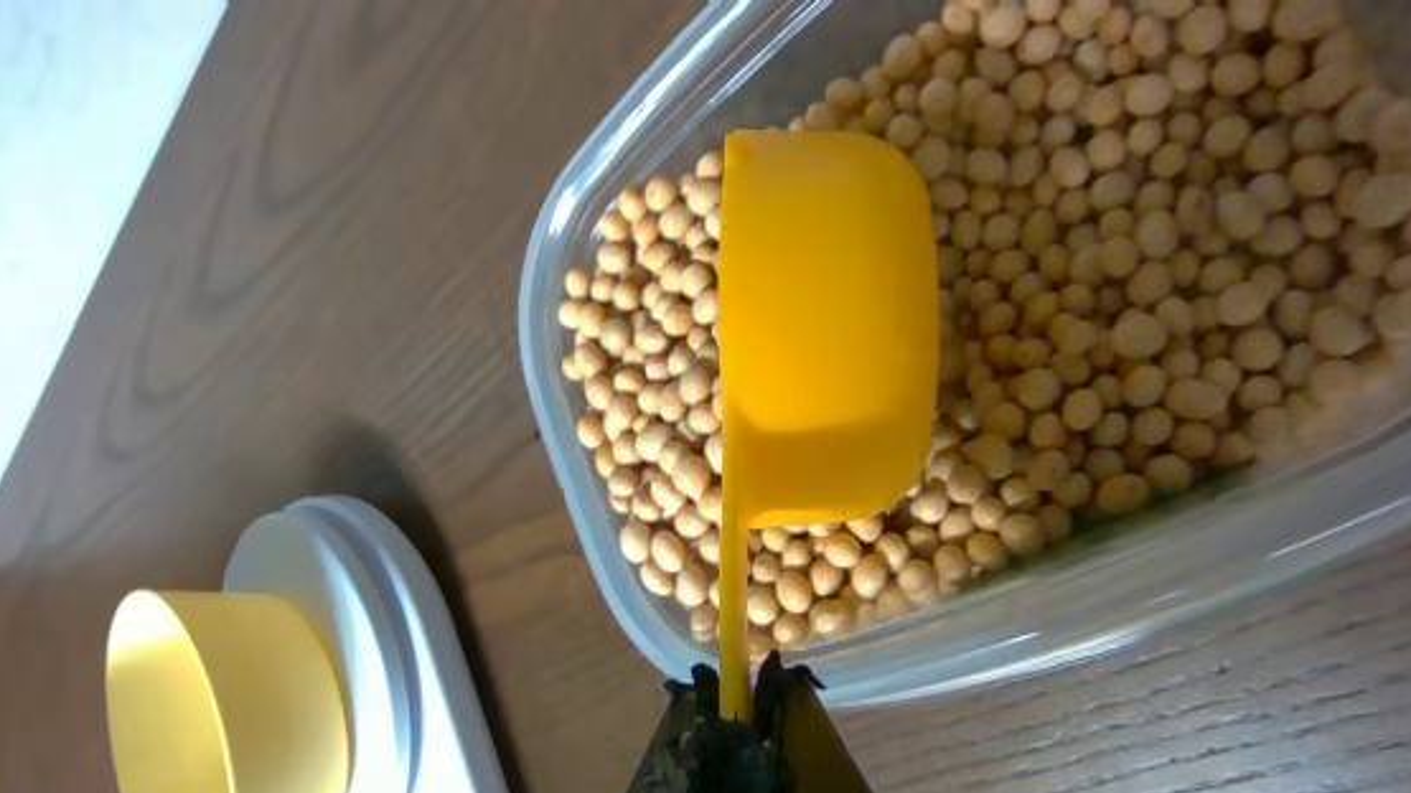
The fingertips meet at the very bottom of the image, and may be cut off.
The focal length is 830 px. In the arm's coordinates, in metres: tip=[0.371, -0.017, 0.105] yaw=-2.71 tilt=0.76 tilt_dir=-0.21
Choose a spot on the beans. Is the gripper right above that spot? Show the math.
Beans: at (1135, 230)
Where the gripper would land: (889, 674)
Offset right in the picture ≈ 0.029 m
Offset up in the picture ≈ 0.071 m
Picture right, in the arm's axes = (cos(yaw), sin(yaw)) = (cos(-2.71), sin(-2.71)) = (-0.908, -0.418)
Picture up, in the arm's axes = (-sin(yaw), cos(yaw)) = (0.418, -0.908)
Move = offset right · picture right + offset up · picture up = 0.029 · (-0.908, -0.418) + 0.071 · (0.418, -0.908) = (0.003, -0.077) m
Target = tip + move = (0.371, -0.017) + (0.003, -0.077) = (0.374, -0.094) m
Distance to move = √(0.003² + (-0.077)²) = 0.077 m
Lined up (within 0.02 m)? 0.077 ≥ 0.02, so no
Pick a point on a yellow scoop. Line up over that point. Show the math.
Yellow scoop: at (822, 303)
Where the gripper would land: (889, 674)
Offset right in the picture ≈ 0.004 m
Offset up in the picture ≈ 0.054 m
Picture right, in the arm's axes = (cos(yaw), sin(yaw)) = (cos(-2.71), sin(-2.71)) = (-0.908, -0.418)
Picture up, in the arm's axes = (-sin(yaw), cos(yaw)) = (0.418, -0.908)
Move = offset right · picture right + offset up · picture up = 0.004 · (-0.908, -0.418) + 0.054 · (0.418, -0.908) = (0.019, -0.051) m
Target = tip + move = (0.371, -0.017) + (0.019, -0.051) = (0.390, -0.068) m
Distance to move = √(0.019² + (-0.051)²) = 0.054 m
Lined up to begin with (within 0.02 m)? 0.054 ≥ 0.02, so no
